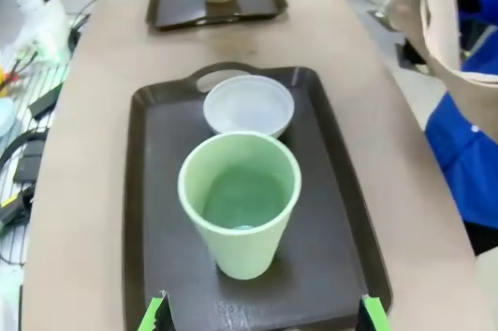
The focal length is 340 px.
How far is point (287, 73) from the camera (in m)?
0.502
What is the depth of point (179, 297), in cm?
35.8
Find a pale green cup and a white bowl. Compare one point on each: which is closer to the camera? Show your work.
Pale green cup: pixel (241, 180), depth: about 30.9 cm
White bowl: pixel (244, 102), depth: about 45.5 cm
Compare the depths: 30.9 < 45.5
Answer: pale green cup
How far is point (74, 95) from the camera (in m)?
0.516
